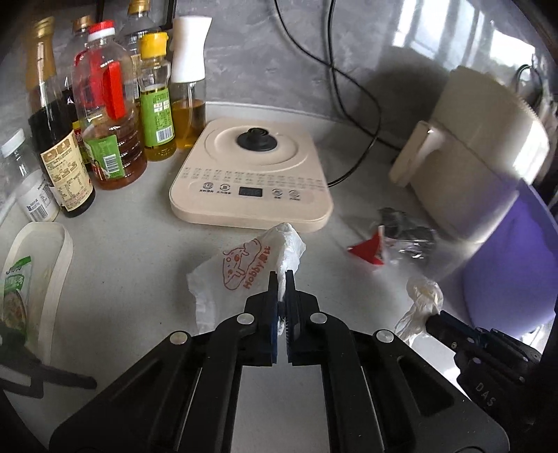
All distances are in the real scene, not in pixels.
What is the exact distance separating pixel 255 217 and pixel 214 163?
0.308 ft

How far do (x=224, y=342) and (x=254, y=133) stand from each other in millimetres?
261

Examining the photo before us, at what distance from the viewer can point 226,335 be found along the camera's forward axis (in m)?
0.067

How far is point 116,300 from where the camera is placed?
13.9 centimetres

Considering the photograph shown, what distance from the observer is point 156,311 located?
0.143 meters

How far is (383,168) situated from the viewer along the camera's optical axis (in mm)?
361

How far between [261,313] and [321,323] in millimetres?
26

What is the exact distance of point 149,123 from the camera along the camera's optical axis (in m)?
0.223

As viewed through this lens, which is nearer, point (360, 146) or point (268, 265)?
point (268, 265)

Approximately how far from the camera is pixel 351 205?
0.268m

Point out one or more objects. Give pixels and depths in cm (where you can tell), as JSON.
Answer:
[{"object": "white tray", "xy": [52, 279]}, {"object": "beige induction hob", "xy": [251, 174], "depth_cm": 23.3}, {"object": "cream appliance", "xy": [471, 139]}, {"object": "black cable", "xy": [379, 115]}]

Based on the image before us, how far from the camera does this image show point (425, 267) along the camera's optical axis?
0.220m

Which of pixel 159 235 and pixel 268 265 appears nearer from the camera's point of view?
pixel 268 265

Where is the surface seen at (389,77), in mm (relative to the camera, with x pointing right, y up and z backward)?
(196, 259, -276)

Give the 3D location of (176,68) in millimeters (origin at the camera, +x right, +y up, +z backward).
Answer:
(-136, 208, -206)

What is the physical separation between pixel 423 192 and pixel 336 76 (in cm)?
24.1

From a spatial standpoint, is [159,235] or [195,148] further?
[195,148]

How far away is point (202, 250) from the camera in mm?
190
